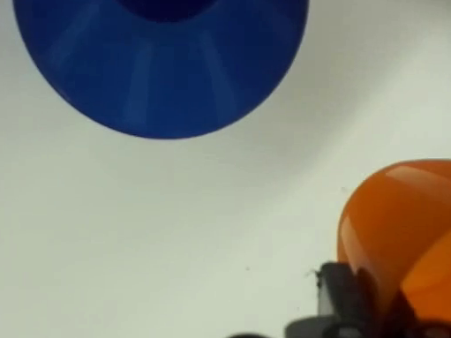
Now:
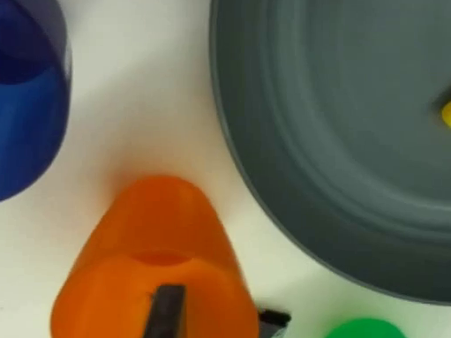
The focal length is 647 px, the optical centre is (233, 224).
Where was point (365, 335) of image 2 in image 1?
out of view
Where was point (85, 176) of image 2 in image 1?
[293, 91]
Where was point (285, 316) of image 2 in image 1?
out of view
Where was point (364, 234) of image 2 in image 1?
out of view
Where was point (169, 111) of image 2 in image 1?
out of view
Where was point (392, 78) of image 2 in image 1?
out of view
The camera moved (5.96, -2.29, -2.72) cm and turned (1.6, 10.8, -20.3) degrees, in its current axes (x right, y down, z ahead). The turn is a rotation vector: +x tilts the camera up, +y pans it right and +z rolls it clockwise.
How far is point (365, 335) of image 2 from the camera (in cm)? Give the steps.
Match in image 1: out of view, so can't triangulate
Depth: about 33.4 cm
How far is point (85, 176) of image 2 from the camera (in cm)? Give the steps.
Match in image 1: (293, 91)
Lens distortion: small
Corrected for the turn = (293, 91) rotated by (-1.6, -10.8, 20.3) degrees = (212, 118)
Parallax in x = 212 - 85 = 127 px
Pixels from centre = 212 - 233 = -21 px
Depth = (focal length * move right - pixels from centre * move ahead) / parallax = (647 * 5.96 - (-21) * (-2.72)) / 127 = (3856.12 - 57.12) / 127 = 3799 / 127 = 29.9 cm
